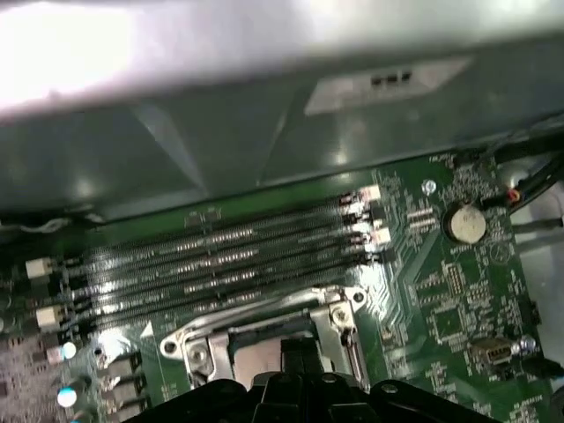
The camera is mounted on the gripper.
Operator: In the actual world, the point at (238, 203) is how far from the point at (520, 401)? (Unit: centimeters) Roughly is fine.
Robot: Just about 18cm.
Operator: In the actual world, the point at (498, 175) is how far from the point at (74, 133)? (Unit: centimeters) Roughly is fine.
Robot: Just about 21cm.
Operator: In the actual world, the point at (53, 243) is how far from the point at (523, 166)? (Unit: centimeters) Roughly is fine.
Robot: Just about 26cm.
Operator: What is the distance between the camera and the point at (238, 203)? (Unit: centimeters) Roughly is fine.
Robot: Maybe 17cm.
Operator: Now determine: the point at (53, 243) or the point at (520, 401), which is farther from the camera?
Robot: My answer is the point at (520, 401).
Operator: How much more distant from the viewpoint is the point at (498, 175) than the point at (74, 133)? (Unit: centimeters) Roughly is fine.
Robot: Around 13cm, I think.
